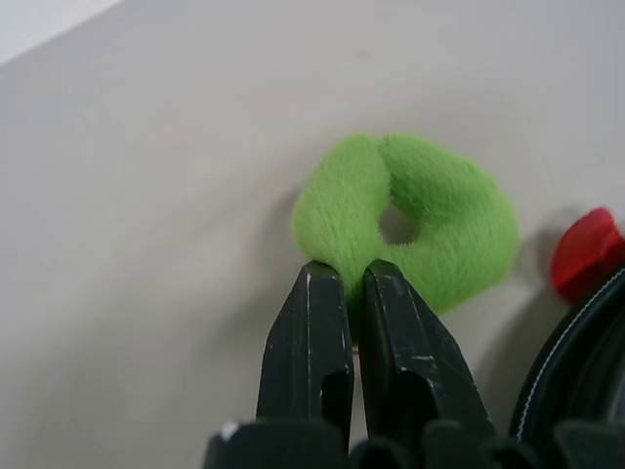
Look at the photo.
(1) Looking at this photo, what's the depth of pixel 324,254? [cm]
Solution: 8.9 centimeters.
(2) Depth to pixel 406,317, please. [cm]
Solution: 7.0 centimeters.
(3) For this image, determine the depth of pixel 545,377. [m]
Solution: 0.099 meters.
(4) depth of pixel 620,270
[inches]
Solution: 4.1 inches.
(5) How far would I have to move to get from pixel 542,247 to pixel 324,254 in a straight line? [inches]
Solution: 3.0 inches.
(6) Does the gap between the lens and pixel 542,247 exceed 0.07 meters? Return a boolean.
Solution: True
